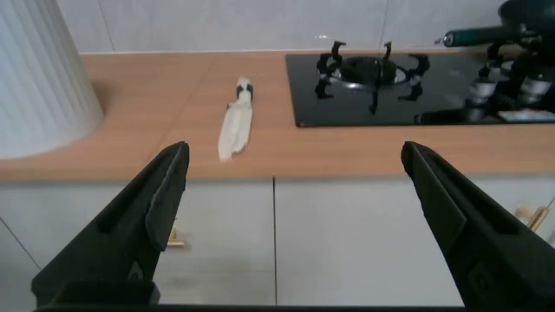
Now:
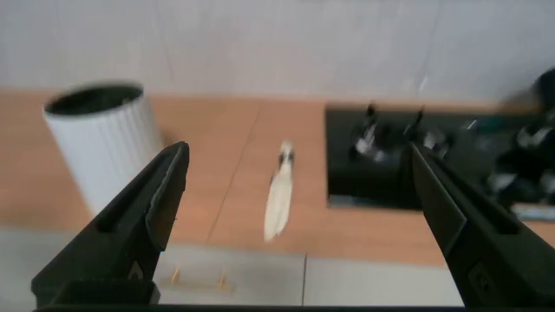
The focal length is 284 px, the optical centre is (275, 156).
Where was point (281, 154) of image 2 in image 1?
[238, 86]
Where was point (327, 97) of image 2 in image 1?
[287, 49]
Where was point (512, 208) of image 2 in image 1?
[498, 114]
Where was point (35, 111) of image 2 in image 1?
out of view
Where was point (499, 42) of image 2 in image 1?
out of view
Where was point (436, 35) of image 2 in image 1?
out of view
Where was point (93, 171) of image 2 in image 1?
out of view
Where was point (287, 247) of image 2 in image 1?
[249, 169]
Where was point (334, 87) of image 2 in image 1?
[294, 37]
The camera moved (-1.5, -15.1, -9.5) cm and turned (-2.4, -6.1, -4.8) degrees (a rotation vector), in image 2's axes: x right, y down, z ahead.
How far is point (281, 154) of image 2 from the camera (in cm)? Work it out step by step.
In image 1: (238, 86)
Lens distortion: small
Corrected for the turn = (238, 86) rotated by (2.4, 6.1, 4.8) degrees = (275, 72)
Shift in y = 72 - 154 = -82 px
Pixels from centre = 72 - 156 = -84 px
Depth = (focal length * move down - pixels from centre * move ahead) / shift = (284 * (-15.1) - (-84) * (-9.5)) / (-82) = (-4288.4 - 798) / (-82) = -5086.4 / (-82) = 62.0 cm
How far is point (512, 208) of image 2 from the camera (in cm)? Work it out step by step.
In image 1: (498, 114)
Lens distortion: small
Corrected for the turn = (498, 114) rotated by (2.4, 6.1, 4.8) degrees = (557, 119)
Shift in y = 119 - 208 = -89 px
Pixels from centre = 119 - 156 = -37 px
Depth = (focal length * move down - pixels from centre * move ahead) / shift = (284 * (-15.1) - (-37) * (-9.5)) / (-89) = (-4288.4 - 351.5) / (-89) = -4639.9 / (-89) = 52.1 cm
